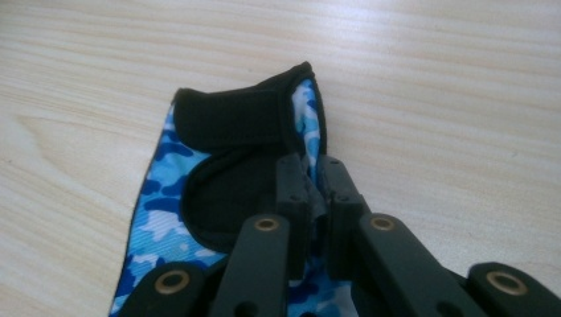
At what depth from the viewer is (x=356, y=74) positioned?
0.14m

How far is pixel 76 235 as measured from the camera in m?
0.12

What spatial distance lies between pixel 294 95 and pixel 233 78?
5.1 cm

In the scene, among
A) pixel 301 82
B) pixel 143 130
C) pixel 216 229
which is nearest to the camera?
pixel 216 229

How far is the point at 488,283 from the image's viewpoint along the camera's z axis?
5.3 centimetres

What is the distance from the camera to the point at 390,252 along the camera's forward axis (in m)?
0.06

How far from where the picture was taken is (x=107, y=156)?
0.14 metres

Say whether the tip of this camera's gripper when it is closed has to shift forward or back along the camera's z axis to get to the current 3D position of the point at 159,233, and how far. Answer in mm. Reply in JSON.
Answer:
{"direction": "back", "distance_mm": 19}

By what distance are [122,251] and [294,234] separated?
8.1cm

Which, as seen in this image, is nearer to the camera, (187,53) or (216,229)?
(216,229)

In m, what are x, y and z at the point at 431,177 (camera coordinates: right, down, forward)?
(0.062, 0.008, 0.116)

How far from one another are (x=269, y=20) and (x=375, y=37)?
61mm

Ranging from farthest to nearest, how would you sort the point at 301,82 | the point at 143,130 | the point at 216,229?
the point at 143,130 > the point at 301,82 > the point at 216,229

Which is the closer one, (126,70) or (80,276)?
(80,276)

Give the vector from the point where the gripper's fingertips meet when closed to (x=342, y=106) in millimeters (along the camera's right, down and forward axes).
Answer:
(20, -31, 23)

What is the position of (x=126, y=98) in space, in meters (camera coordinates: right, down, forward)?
(-0.082, -0.032, 0.152)

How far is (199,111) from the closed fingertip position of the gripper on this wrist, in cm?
4.8

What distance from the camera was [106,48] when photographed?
0.17 m

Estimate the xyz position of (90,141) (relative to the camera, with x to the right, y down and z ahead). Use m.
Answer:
(-0.094, -0.008, 0.142)

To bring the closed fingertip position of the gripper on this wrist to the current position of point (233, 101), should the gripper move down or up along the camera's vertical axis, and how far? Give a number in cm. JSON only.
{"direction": "up", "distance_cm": 2.9}

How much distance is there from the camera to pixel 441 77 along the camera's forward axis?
13.7cm

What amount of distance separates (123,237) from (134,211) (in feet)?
0.07

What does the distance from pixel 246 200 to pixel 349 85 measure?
0.08 meters

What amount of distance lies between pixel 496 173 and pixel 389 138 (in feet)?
0.14

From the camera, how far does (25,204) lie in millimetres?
131

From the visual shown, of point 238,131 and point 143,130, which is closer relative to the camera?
point 238,131

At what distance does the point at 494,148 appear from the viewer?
118 millimetres
